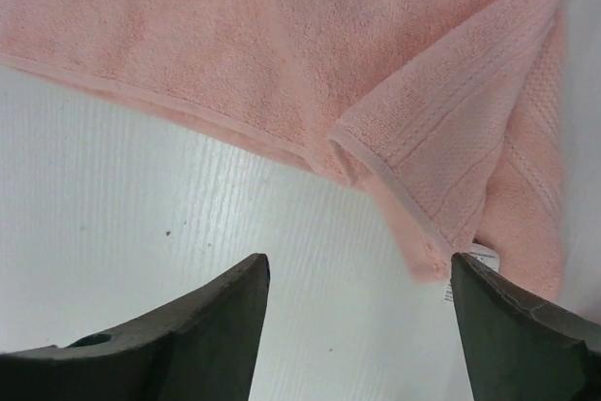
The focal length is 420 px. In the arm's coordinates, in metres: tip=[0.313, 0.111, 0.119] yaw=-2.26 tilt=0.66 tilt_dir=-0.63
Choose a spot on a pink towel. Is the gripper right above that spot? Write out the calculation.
Pink towel: at (417, 110)
Where the gripper would land: (368, 199)
Offset right in the image ≈ 0.024 m
Offset up in the image ≈ 0.053 m
Image right, in the arm's axes = (cos(yaw), sin(yaw)) = (cos(-2.26), sin(-2.26)) = (-0.636, -0.772)
Image up, in the arm's axes = (-sin(yaw), cos(yaw)) = (0.772, -0.636)
Move = offset right × image right + offset up × image up = 0.024 × (-0.636, -0.772) + 0.053 × (0.772, -0.636) = (0.026, -0.052) m
Goal = tip + move = (0.313, 0.111) + (0.026, -0.052) = (0.339, 0.059) m
Distance to move = √(0.026² + (-0.052)²) = 0.058 m
Lined up (within 0.02 m)? 0.058 ≥ 0.02, so no
